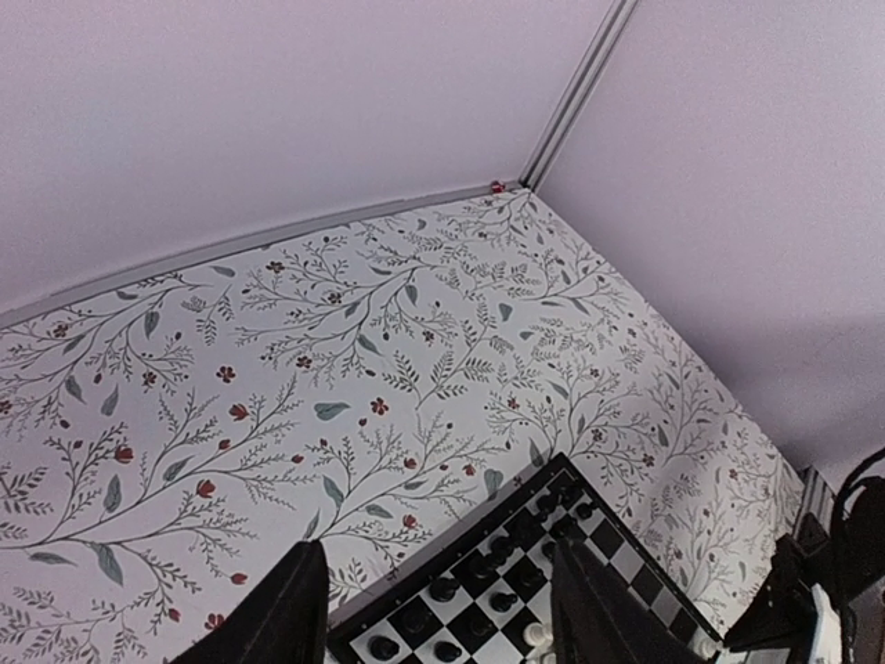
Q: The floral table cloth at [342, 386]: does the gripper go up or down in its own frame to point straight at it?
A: Down.
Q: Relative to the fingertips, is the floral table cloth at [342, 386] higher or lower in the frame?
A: Higher.
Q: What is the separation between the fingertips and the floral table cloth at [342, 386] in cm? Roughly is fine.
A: About 34 cm.
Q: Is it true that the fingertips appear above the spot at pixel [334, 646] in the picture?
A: Yes.
